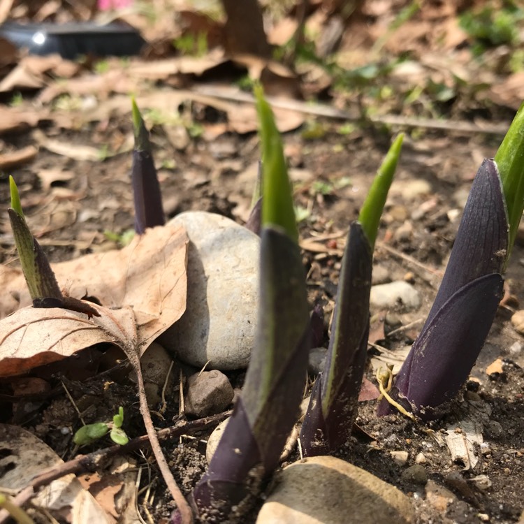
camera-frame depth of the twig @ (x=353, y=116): 48.0 cm.
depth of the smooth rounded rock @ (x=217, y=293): 28.5 cm.
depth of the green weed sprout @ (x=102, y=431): 24.3 cm.
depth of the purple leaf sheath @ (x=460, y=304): 23.5 cm.
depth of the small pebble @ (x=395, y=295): 32.4 cm.
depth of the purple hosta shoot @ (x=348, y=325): 21.5 cm.
